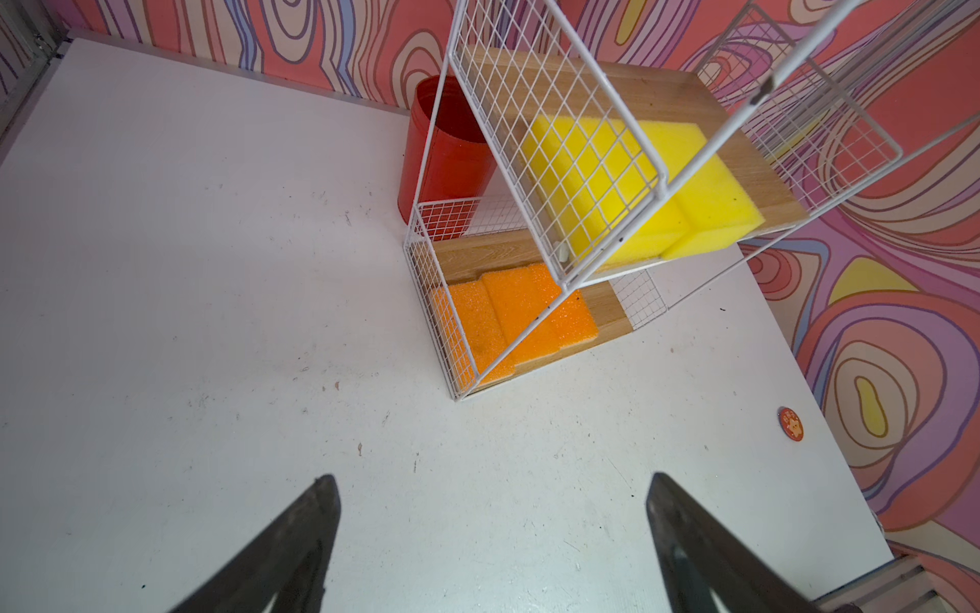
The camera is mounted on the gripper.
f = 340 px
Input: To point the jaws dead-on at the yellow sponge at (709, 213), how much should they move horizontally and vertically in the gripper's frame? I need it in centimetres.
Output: Go 13.1 cm to the right and 4.0 cm up.
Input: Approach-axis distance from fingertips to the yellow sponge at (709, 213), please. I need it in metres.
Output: Around 0.141 m forward.
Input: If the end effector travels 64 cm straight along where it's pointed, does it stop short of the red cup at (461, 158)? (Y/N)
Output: N.
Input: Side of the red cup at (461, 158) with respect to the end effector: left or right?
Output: The red cup at (461, 158)? left.
